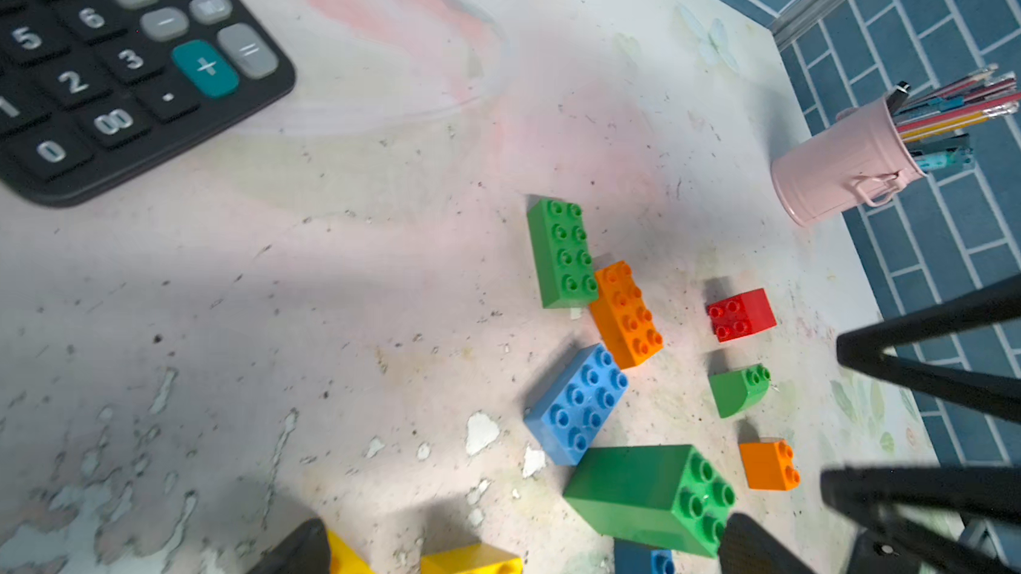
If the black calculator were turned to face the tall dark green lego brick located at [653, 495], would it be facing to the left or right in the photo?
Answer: right
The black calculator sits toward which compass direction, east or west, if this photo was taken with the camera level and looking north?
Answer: west
